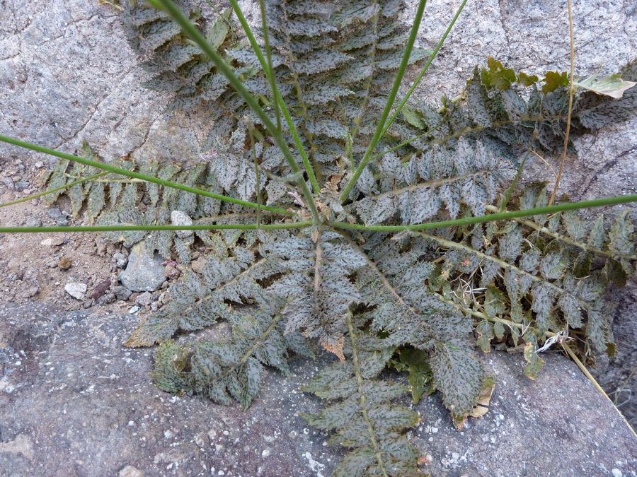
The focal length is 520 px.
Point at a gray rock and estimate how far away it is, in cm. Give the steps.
Position in the image: (143, 270)
Endpoints: (142, 240), (143, 290)
Span in pixels = sqrt((143 - 142)**2 + (290 - 240)**2) = 50 px
Real span ~ 3.0 cm
Depth = focal length * real span / span in pixels = 520 * 3.0 / 50 = 31.2 cm
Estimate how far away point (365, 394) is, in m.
0.238
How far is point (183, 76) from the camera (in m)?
0.287
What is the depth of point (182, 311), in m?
0.267
